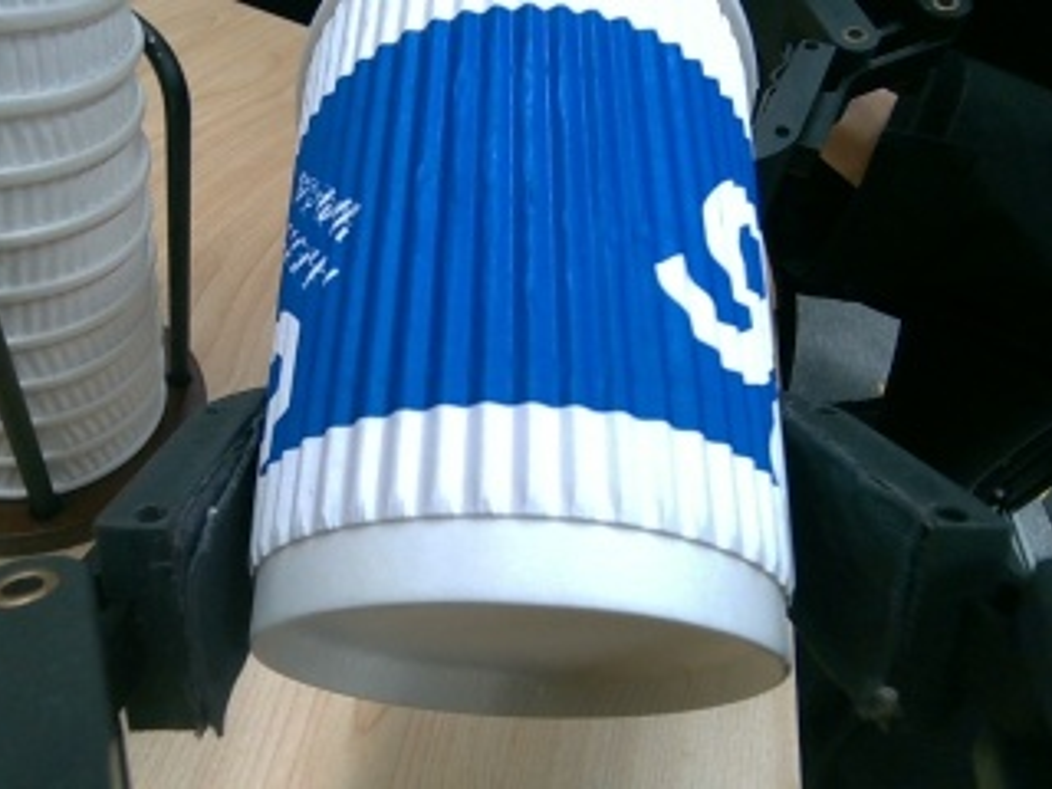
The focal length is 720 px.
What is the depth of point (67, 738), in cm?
4.9
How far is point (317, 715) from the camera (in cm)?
19.8
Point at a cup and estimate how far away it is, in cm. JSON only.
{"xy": [524, 330], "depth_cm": 6.3}
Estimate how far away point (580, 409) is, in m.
0.061
